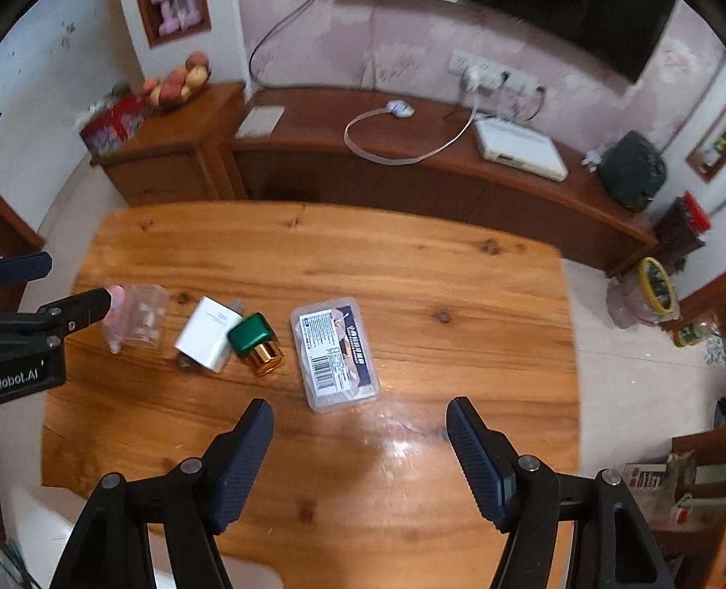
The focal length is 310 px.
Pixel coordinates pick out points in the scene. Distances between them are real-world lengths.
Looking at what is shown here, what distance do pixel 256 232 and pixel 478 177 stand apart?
2.491ft

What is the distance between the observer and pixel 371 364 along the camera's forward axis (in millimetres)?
230

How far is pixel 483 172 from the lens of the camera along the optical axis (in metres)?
0.82

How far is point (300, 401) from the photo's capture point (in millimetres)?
245

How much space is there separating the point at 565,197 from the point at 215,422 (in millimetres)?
1083

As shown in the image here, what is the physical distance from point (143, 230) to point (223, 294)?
0.17 meters

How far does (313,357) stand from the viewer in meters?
0.23

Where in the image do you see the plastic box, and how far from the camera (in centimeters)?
(334, 359), 23.0 centimeters

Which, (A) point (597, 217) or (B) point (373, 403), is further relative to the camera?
(A) point (597, 217)

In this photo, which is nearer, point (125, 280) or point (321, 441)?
point (321, 441)

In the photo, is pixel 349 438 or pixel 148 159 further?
pixel 148 159

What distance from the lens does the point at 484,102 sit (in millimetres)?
924

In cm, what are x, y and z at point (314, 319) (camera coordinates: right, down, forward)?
(-3.9, 2.0, 24.3)

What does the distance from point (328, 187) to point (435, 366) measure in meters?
0.86

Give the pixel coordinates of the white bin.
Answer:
(45, 532)

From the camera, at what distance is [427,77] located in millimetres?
892

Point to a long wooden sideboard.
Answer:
(405, 181)

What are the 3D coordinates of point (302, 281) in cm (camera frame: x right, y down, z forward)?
(-5.9, -1.3, 29.3)

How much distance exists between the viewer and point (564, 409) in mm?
254

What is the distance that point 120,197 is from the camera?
1.16 meters
